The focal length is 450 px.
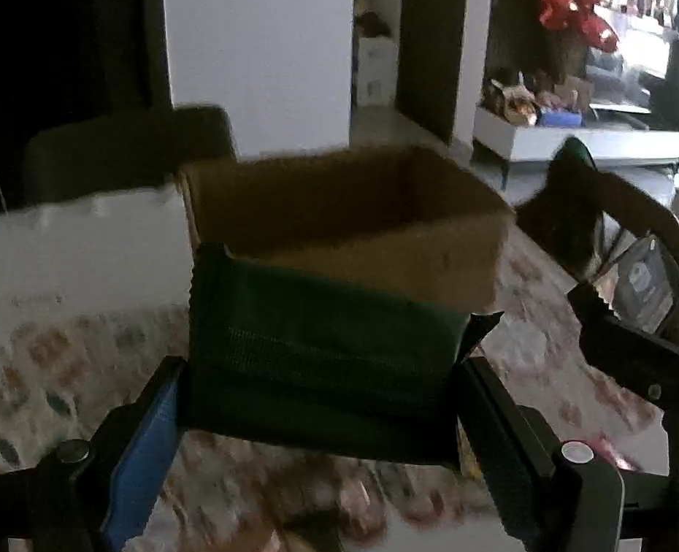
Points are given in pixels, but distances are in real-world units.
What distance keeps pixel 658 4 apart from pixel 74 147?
146.86 inches

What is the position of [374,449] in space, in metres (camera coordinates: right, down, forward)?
(0.009, 0.044, 0.109)

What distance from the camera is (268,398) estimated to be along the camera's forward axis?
0.352 ft

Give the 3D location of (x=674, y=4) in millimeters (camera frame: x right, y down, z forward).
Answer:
(2667, -2051, 2289)

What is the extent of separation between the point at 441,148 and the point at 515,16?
1.031 metres

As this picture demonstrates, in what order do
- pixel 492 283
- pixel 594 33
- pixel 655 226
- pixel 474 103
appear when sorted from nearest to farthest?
1. pixel 492 283
2. pixel 655 226
3. pixel 594 33
4. pixel 474 103

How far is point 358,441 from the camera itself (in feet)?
0.356

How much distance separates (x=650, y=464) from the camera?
29.4 centimetres

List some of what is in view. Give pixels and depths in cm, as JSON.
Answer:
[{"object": "open cardboard box", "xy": [352, 212], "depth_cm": 43.8}, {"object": "dark green snack packet", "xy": [323, 350], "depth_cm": 11.3}]

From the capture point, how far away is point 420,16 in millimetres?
2879

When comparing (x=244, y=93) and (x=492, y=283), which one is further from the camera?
(x=244, y=93)

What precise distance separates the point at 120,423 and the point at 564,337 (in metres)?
0.444

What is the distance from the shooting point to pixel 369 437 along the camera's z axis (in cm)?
10.9

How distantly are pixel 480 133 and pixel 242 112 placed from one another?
63.68 inches

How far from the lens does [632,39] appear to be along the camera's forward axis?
94.29 inches

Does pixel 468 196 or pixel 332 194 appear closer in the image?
pixel 468 196

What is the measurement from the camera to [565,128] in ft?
7.310

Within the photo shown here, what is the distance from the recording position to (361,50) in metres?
3.268
